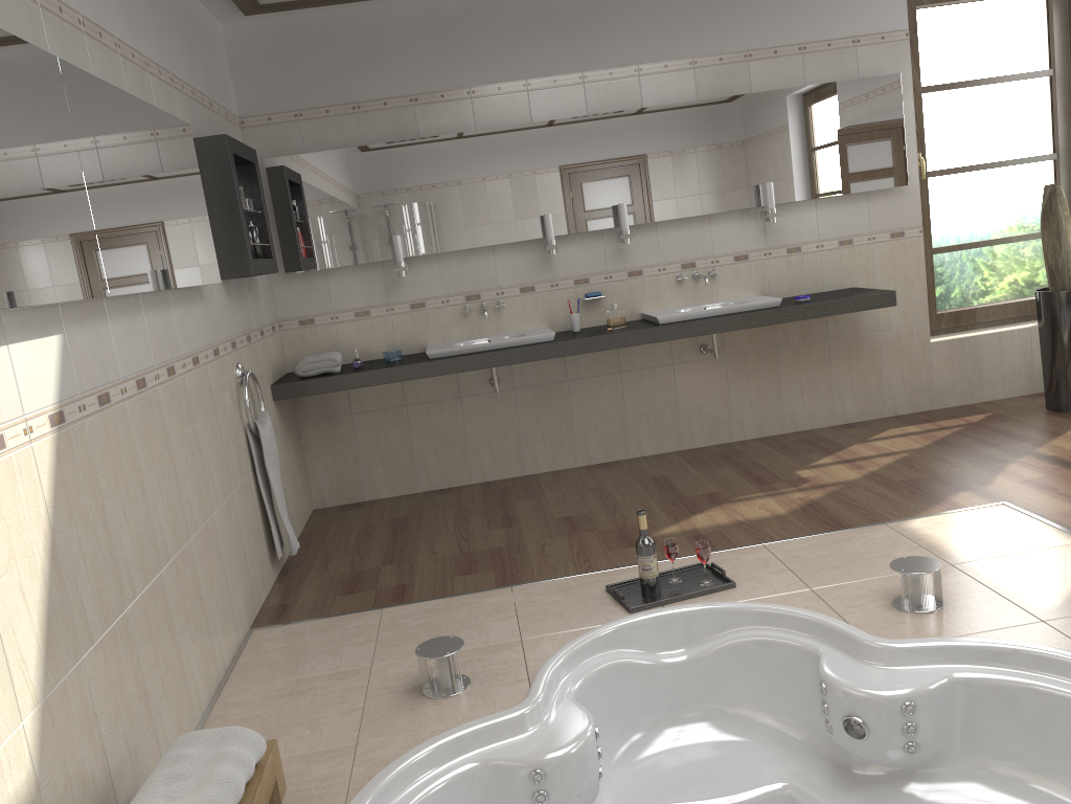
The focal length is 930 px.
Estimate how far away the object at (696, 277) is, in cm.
507.7
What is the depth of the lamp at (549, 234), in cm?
492.0
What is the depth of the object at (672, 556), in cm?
336.6
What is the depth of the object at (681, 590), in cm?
333.0
